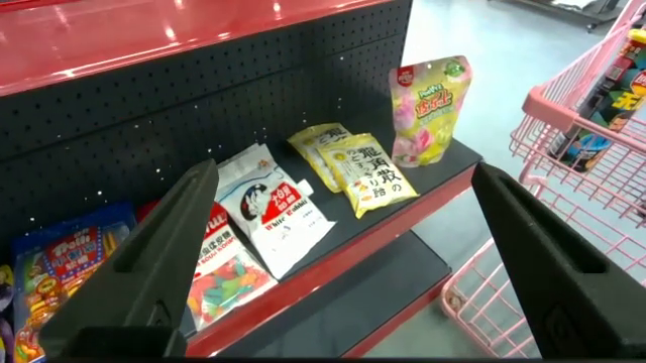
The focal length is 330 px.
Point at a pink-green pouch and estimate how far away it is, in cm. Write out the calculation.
Pixel: (432, 101)
Edges: (429, 60), (433, 162)
Span in pixels = √((433 - 429)² + (162 - 60)²) = 102 px
Physical span ≈ 19.4 cm
Depth = focal length × physical span / span in pixels = 330 × 19.4 / 102 = 62.8 cm
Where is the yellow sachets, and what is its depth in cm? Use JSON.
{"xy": [368, 172], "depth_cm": 60.9}
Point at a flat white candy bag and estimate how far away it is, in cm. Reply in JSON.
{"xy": [273, 206], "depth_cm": 53.4}
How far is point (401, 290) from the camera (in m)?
0.838
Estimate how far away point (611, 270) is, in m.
0.079
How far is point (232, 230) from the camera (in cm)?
52.5
